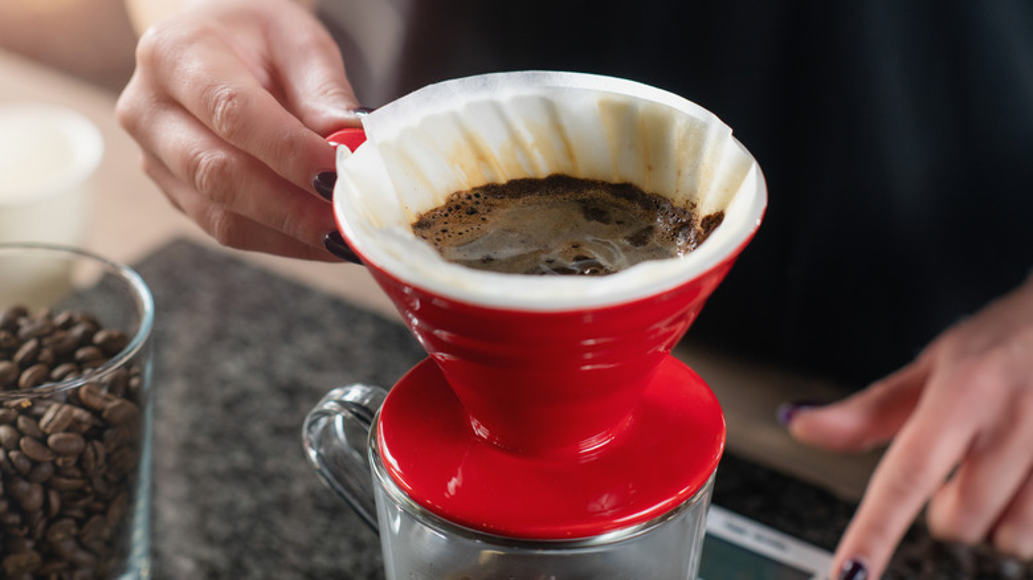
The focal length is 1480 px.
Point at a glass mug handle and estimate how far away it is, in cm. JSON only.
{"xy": [346, 444], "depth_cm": 47.3}
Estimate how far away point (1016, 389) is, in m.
0.662
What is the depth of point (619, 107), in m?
0.415
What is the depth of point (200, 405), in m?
0.677
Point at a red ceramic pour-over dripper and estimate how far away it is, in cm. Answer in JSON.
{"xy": [550, 408], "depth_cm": 39.1}
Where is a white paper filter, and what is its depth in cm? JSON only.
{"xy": [541, 147], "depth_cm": 42.3}
